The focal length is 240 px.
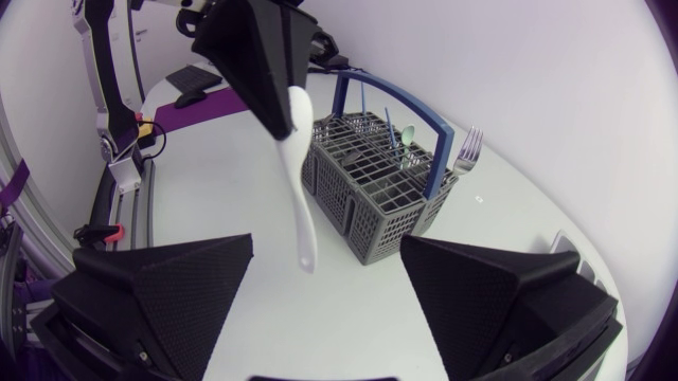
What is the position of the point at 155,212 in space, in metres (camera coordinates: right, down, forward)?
(-0.327, 0.064, 0.364)

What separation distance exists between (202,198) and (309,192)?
7.96 inches

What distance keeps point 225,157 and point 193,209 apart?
6.22 inches

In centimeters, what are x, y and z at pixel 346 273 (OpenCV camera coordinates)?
(2.5, 13.3, 31.9)

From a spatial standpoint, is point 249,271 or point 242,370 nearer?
point 242,370

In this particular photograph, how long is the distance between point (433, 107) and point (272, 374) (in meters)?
0.891

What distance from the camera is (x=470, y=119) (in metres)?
0.676

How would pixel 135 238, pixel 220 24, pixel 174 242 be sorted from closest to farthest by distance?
pixel 220 24
pixel 135 238
pixel 174 242

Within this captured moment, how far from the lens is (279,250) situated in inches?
13.39

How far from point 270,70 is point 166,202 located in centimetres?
41.4

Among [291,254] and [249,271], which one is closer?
[249,271]

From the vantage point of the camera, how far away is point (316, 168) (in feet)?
1.229

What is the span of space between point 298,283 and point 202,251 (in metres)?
0.267

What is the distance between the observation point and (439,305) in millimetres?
65

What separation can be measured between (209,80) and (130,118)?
0.618 metres

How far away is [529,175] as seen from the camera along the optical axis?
53.4 centimetres

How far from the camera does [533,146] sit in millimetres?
502

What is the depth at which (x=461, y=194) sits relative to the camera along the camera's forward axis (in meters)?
0.460

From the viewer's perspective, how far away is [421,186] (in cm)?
28.2

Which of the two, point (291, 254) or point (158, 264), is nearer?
point (158, 264)

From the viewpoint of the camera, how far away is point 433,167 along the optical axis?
0.818 ft

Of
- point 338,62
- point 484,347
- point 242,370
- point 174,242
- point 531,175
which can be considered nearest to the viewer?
point 484,347

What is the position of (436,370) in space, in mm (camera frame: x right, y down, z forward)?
(134, 241, 206)
